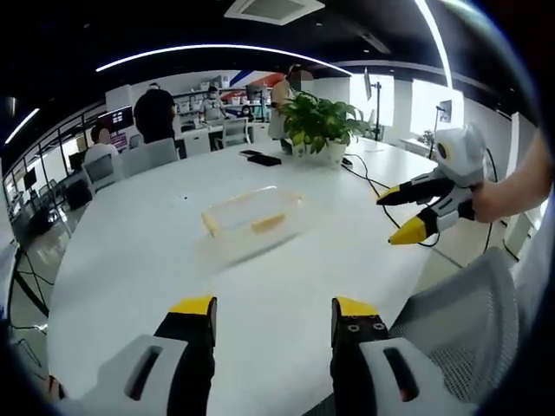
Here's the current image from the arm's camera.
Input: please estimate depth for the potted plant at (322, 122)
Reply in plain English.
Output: Along the camera's viewing axis, the potted plant at (322, 122) is 634mm out.
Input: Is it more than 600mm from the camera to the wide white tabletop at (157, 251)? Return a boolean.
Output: false
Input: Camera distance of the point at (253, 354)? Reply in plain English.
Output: The point at (253, 354) appears at a camera distance of 176mm.
